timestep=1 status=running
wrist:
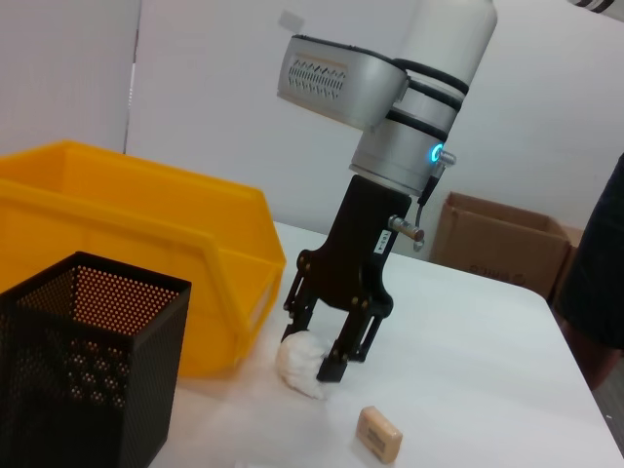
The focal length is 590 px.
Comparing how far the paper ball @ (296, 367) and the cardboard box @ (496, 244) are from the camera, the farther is the cardboard box.
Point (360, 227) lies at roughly 42.4 centimeters from the camera.
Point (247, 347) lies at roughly 43.6 centimeters from the camera.
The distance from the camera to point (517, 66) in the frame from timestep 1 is 255.1 centimeters.
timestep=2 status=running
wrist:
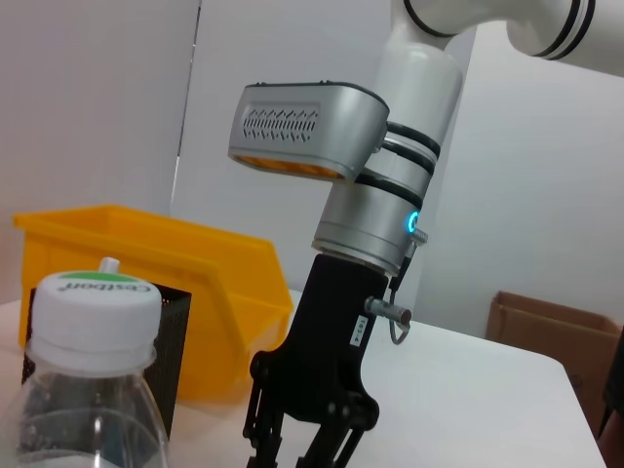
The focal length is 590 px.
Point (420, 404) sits 58.0 centimeters from the camera.
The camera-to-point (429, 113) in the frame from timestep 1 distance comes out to 40.1 centimeters.
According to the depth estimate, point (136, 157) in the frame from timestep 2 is 84.2 centimeters from the camera.
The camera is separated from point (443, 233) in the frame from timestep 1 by 265.5 centimeters.
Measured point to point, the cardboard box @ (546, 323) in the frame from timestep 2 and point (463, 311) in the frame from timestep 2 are 41.6 centimeters apart.
